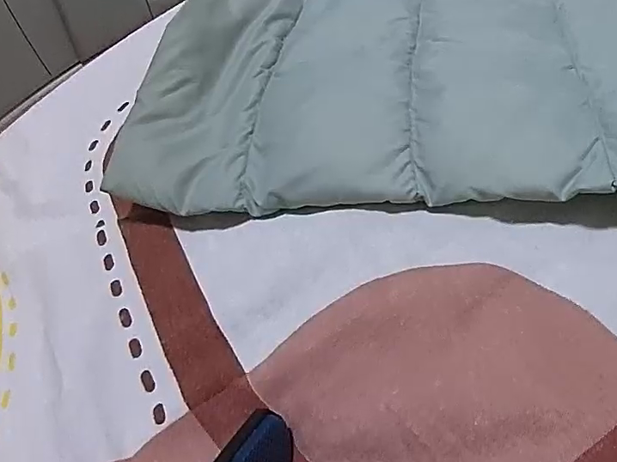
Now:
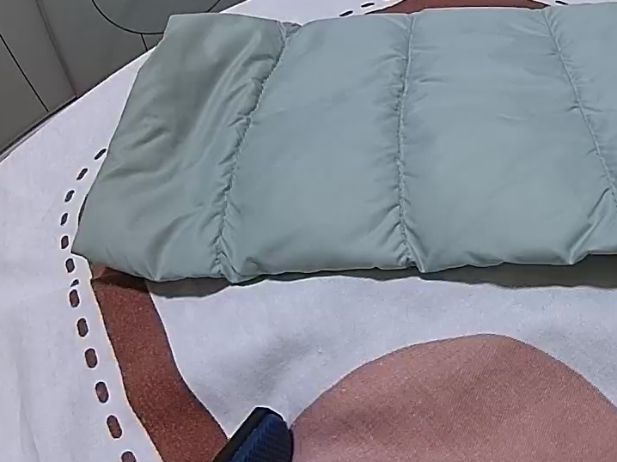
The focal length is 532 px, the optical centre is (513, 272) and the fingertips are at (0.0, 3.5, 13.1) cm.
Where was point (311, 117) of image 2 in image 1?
[330, 69]
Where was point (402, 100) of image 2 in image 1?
[414, 57]
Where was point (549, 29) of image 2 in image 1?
out of view
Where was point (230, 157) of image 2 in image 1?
[254, 105]
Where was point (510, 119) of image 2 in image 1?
[513, 76]
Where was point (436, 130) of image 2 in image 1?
[445, 83]
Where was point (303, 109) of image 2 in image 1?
[323, 62]
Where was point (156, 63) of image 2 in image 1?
[184, 19]
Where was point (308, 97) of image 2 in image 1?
[327, 52]
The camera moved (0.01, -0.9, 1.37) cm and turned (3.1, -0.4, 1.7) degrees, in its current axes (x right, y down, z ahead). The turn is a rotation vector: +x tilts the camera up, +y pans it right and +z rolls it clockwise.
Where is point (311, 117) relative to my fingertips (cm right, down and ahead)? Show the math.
Same point in image 1: (330, 69)
Lens distortion: too large to triangulate
Estimated depth ≈ 14.9 cm
Right of the camera ≈ -6.2 cm
Down from the camera ≈ -4.7 cm
Offset = (right, down, depth) - fingertips = (-6.2, -4.7, 14.9) - (0.0, 3.5, 13.1) = (-6.2, -8.2, 1.8) cm
Between the fingers? no
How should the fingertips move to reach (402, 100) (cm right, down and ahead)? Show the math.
Same point in image 1: (414, 57)
Lens distortion: too large to triangulate
Estimated depth ≈ 15.3 cm
Right of the camera ≈ -3.3 cm
Down from the camera ≈ -5.2 cm
Offset = (right, down, depth) - fingertips = (-3.3, -5.2, 15.3) - (0.0, 3.5, 13.1) = (-3.3, -8.7, 2.2) cm
Between the fingers? no
